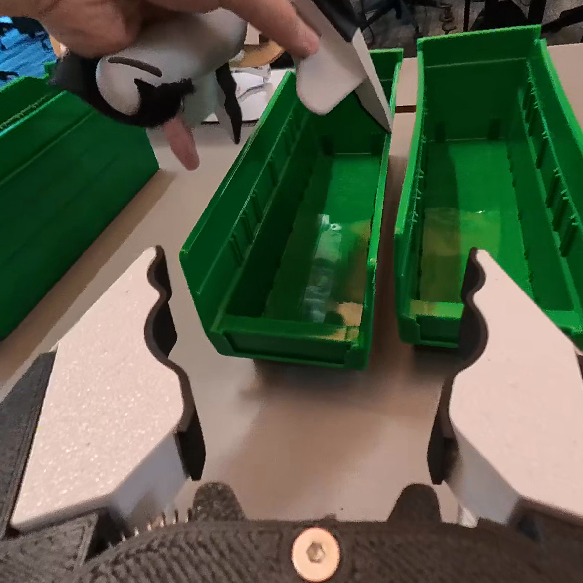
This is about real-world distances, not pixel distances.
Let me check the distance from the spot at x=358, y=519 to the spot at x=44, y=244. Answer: Best guess: 13.6 inches.
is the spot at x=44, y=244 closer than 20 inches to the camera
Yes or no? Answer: Yes
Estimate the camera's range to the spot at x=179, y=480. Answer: Roughly 3.0 inches.
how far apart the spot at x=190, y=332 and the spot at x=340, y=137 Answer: Somewhere around 10.2 inches.
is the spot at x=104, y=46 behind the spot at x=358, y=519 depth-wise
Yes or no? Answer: No
